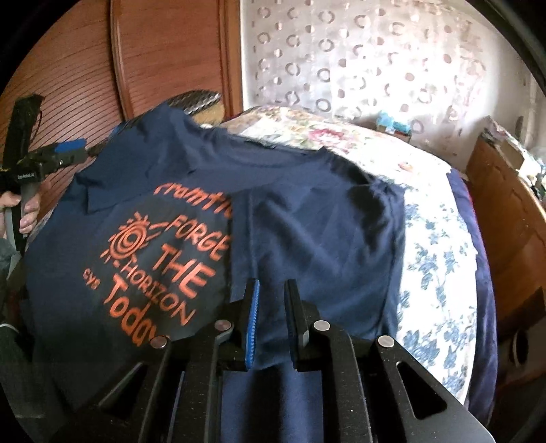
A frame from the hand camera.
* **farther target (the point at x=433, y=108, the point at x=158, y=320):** the point at x=433, y=108
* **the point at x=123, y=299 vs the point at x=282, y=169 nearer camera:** the point at x=123, y=299
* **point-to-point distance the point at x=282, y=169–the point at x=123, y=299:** 23.5 cm
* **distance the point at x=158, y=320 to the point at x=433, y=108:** 210.1 cm
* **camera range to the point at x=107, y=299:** 14.9 cm
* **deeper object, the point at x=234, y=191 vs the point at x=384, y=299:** the point at x=234, y=191
